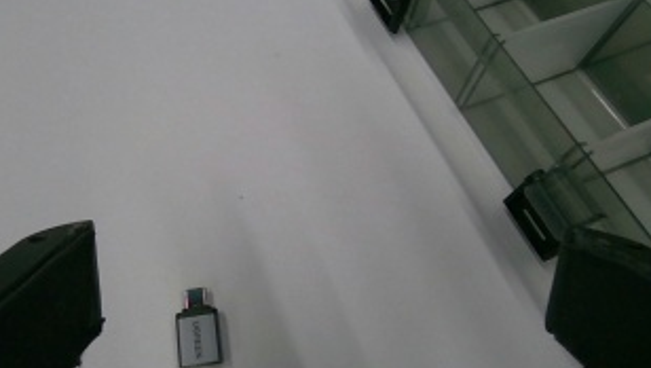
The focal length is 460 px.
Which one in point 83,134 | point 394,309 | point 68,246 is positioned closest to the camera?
point 68,246

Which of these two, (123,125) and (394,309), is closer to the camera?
(394,309)

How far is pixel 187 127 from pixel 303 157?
52 millimetres

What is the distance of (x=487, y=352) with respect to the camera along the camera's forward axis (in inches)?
6.39

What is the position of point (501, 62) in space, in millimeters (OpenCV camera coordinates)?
(61, -42, 169)

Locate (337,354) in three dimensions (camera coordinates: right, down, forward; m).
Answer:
(0.004, 0.059, 0.157)

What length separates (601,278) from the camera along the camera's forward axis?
8.1cm

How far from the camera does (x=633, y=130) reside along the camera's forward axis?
15.6 centimetres

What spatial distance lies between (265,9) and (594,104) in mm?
156

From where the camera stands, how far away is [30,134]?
18.5 cm

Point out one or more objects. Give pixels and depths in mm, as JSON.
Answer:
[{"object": "small adapter", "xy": [199, 339], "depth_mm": 149}]

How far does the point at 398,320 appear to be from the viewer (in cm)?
16.4

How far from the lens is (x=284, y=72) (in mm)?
210

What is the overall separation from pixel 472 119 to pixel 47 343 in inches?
6.95

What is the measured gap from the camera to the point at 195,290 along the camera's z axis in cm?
15.9

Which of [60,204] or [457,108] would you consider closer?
[60,204]

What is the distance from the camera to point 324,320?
0.162 meters

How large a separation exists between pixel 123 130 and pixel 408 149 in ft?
0.398
